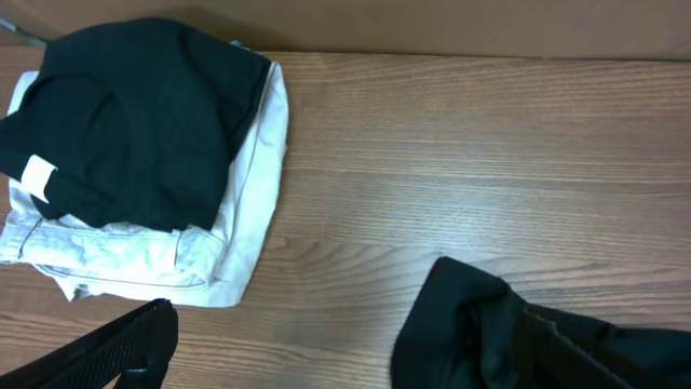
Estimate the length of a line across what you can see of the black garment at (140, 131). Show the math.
Actual size: about 19.6 cm
Endpoints: (29, 88), (228, 165)
Apparent size = sqrt((228 - 29)^2 + (165 - 88)^2) = 213 px
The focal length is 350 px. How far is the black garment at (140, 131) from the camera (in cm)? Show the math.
Distance = focal length * actual size / apparent size = 350 * 19.6 / 213 = 32.2 cm
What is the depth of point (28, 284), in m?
0.452
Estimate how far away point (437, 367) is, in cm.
37.7
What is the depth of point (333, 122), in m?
0.459
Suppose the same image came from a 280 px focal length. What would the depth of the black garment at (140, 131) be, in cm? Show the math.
Distance = focal length * actual size / apparent size = 280 * 19.6 / 213 = 25.8 cm
